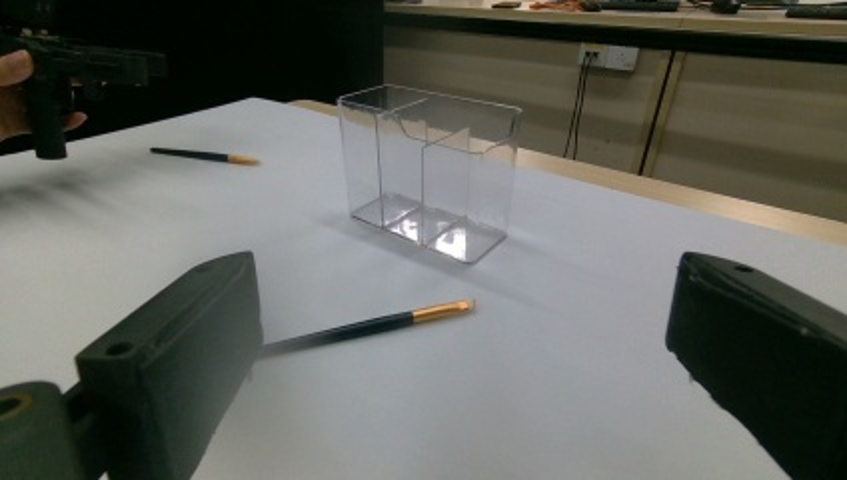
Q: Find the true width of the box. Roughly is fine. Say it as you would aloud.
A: Thirteen centimetres.
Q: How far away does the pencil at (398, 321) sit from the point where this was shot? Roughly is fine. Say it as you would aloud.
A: Twenty-six centimetres.
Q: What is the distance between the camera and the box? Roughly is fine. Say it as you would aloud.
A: Twenty-eight centimetres.
